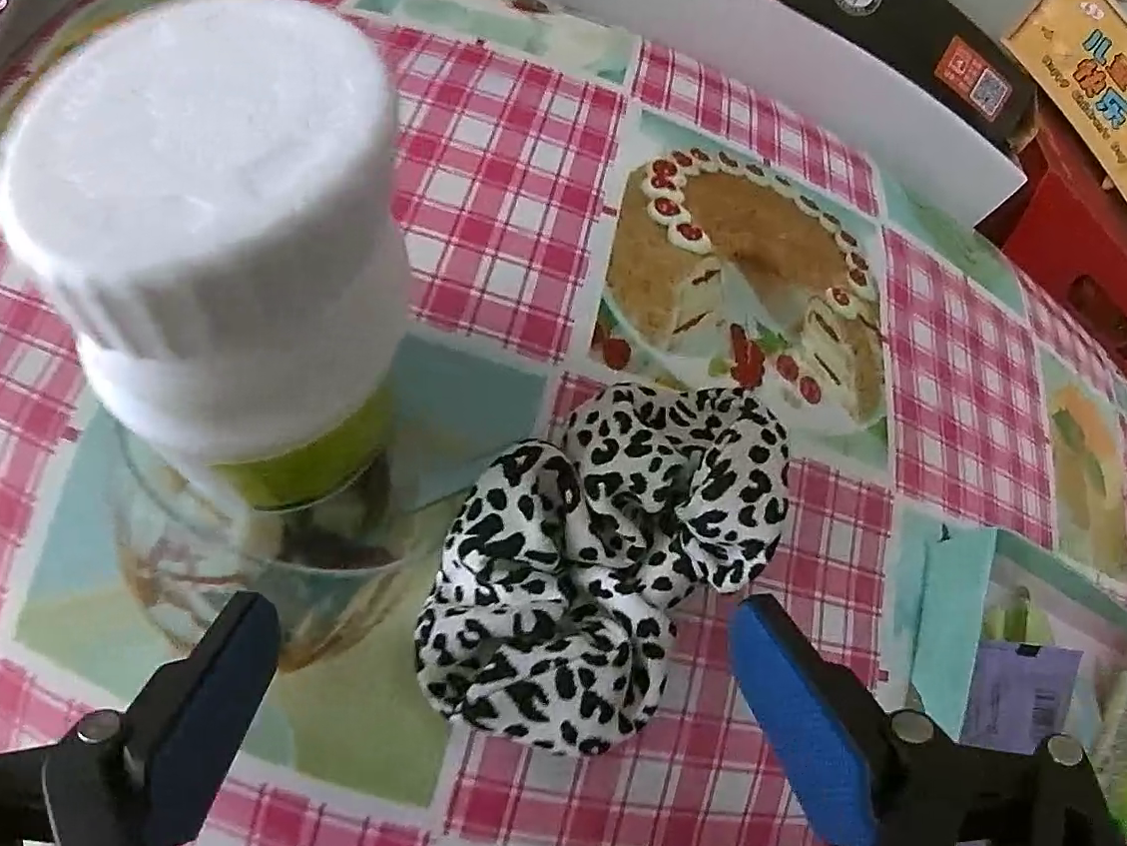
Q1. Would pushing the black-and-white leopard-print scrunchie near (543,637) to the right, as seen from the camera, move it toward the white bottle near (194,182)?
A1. No

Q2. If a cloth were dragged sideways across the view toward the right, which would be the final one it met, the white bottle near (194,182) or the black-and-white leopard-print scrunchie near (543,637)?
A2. The black-and-white leopard-print scrunchie

